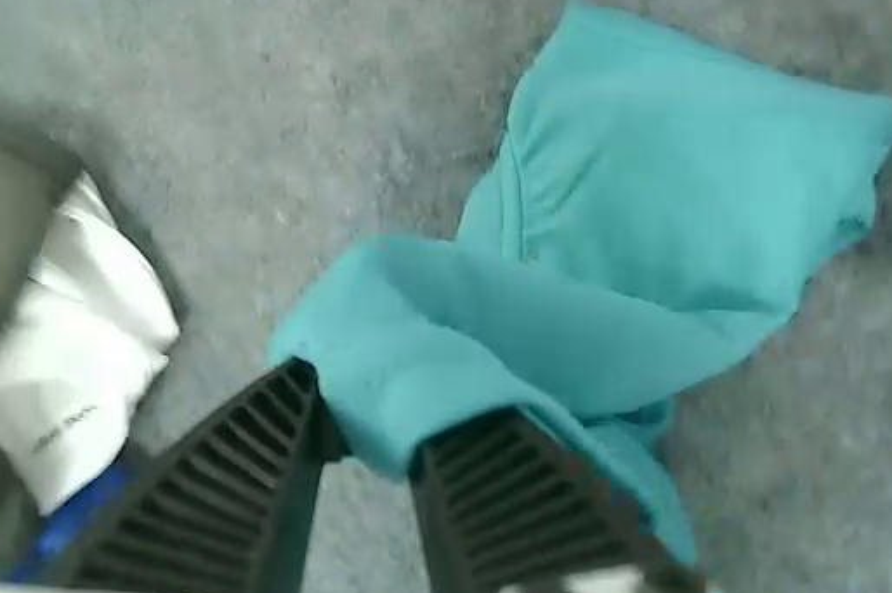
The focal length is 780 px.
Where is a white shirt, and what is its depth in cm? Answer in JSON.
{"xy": [70, 352], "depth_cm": 28.0}
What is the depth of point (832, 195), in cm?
25.5
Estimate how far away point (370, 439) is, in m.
0.113
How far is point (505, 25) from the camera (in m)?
0.311
